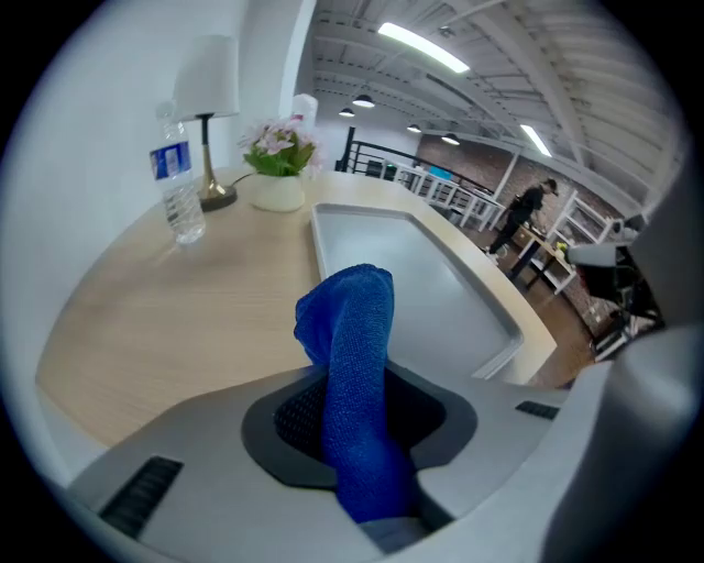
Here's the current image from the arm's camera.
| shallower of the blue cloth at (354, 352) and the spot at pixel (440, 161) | the blue cloth at (354, 352) |
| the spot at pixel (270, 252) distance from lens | 239 mm |
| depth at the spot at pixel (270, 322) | 160 mm |
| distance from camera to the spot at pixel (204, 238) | 232 mm |
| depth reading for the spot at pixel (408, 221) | 405 mm |
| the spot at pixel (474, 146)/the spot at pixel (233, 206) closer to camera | the spot at pixel (233, 206) |
